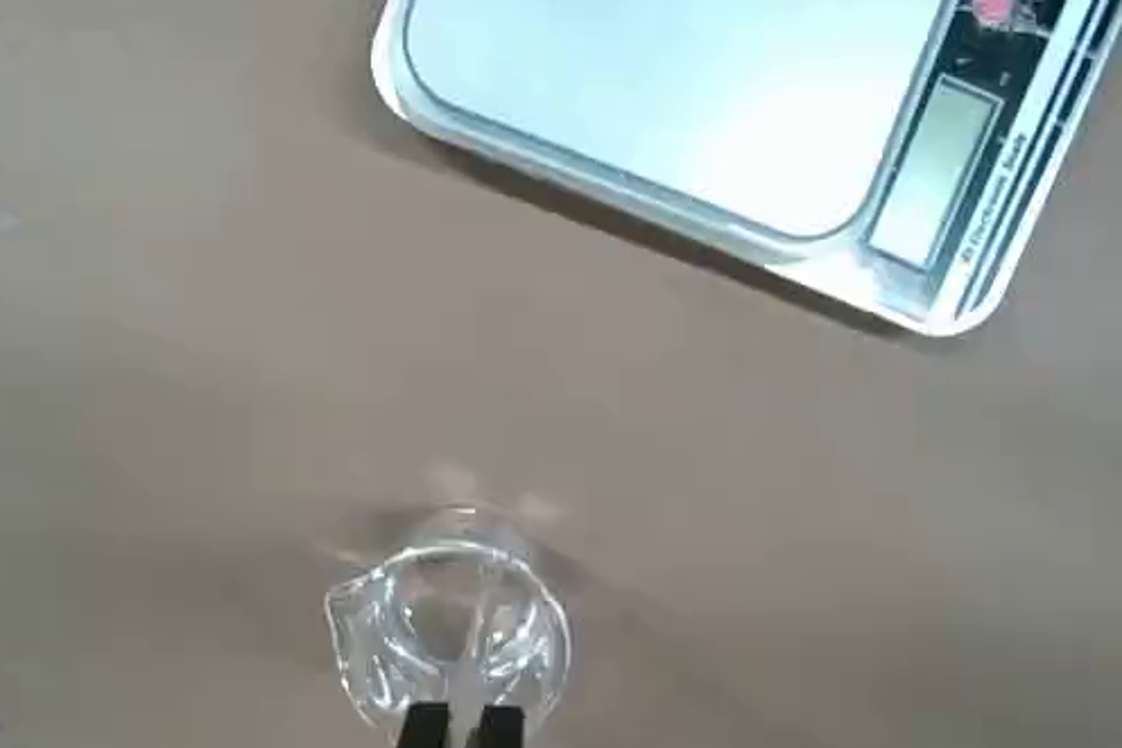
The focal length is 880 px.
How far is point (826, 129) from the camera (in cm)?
24.7
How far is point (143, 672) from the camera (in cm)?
29.6
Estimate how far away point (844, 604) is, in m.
0.298
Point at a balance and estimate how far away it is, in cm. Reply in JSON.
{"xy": [761, 73], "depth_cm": 24.5}
